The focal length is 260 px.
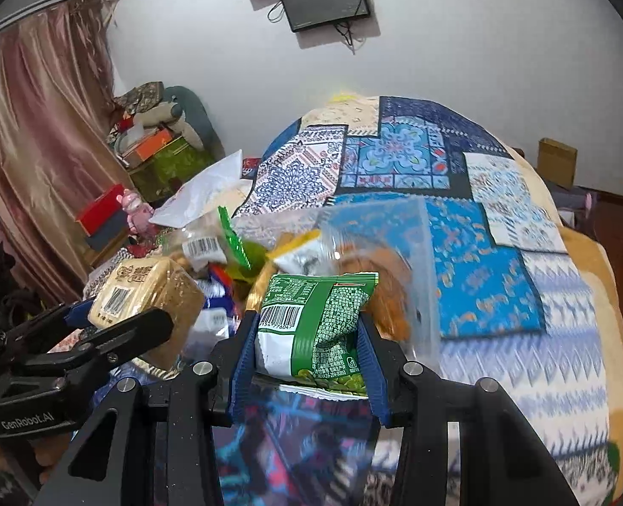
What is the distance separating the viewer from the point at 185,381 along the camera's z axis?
0.219ft

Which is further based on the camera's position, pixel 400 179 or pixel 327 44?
pixel 327 44

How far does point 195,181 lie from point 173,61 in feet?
3.609

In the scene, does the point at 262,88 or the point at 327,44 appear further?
the point at 262,88

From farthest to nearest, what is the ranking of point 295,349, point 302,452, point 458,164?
1. point 458,164
2. point 302,452
3. point 295,349

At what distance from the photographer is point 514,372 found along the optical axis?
0.145 metres

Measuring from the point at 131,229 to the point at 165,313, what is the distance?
1076mm

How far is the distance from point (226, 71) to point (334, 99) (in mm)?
673

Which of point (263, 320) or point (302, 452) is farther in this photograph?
point (302, 452)

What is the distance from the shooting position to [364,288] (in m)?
0.125

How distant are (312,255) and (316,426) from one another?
13.8cm

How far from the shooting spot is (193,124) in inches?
54.74

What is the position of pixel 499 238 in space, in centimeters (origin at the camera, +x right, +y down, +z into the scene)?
(22.0, -1.7, 25.2)

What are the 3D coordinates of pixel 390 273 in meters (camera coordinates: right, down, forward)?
(0.053, 0.014, 0.170)

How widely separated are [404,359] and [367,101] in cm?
61.1

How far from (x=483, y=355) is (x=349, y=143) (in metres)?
0.425

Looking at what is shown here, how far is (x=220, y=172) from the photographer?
0.920 m

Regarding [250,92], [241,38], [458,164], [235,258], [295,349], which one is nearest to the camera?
[295,349]

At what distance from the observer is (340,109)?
1.753 feet

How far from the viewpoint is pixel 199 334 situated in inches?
7.72

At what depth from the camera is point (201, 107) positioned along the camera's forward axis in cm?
140.5

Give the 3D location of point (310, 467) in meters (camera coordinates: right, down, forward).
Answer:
(0.000, 0.153, 0.143)

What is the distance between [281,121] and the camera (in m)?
1.396
